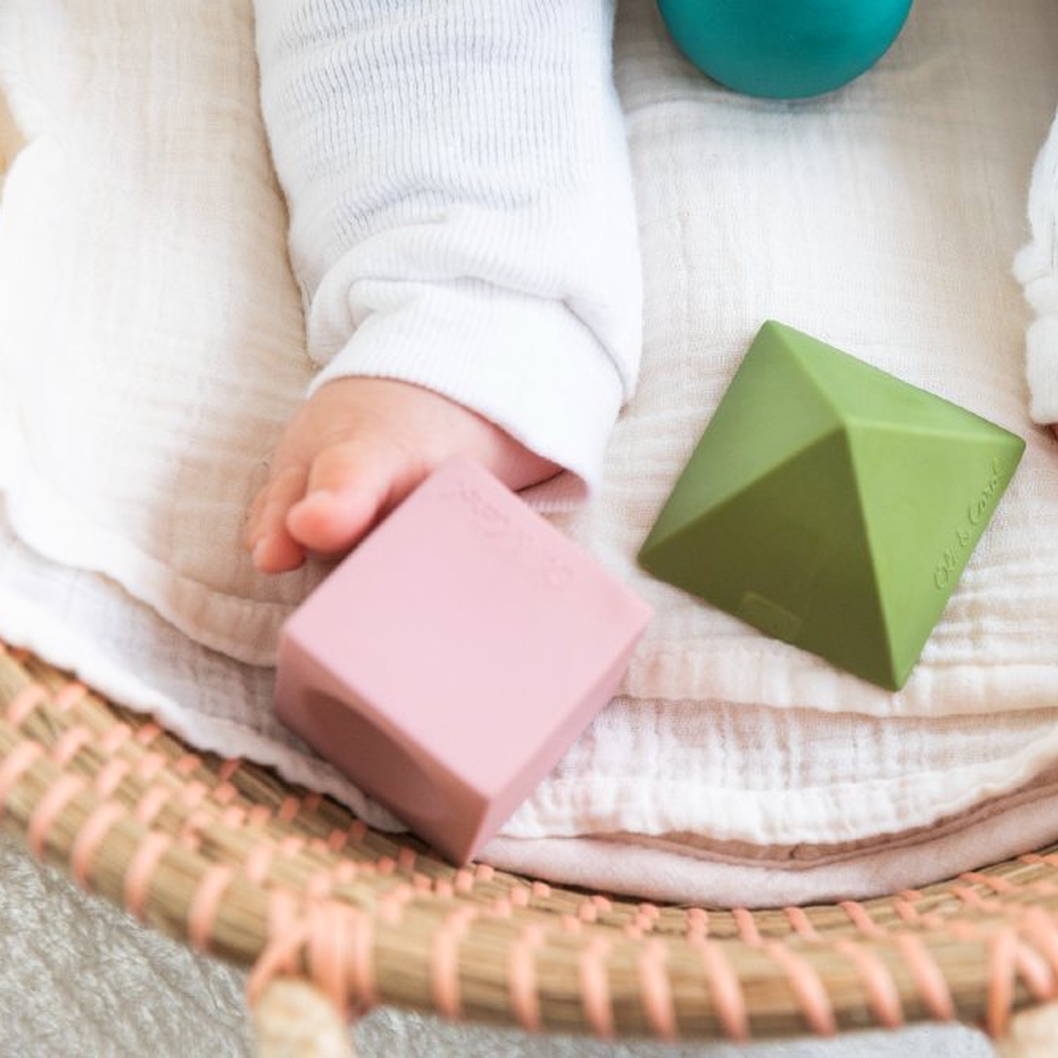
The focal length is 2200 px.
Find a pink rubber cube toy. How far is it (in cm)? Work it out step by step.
Pixel: (455, 658)
Endpoints: (362, 788), (550, 525)
Size in the image = √((550 - 362)² + (788 - 525)²) = 323 px
Actual size ≈ 5.9 cm
Depth = focal length × actual size / size in the image = 2200 × 5.9 / 323 = 40.2 cm
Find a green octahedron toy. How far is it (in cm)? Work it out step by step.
Pixel: (831, 504)
Endpoints: (669, 501), (993, 510)
Size in the image = √((993 - 669)² + (510 - 501)²) = 324 px
Actual size ≈ 6.6 cm
Depth = focal length × actual size / size in the image = 2200 × 6.6 / 324 = 44.8 cm
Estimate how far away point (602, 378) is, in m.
0.460
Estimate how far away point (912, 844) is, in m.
0.446
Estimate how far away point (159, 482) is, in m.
0.439
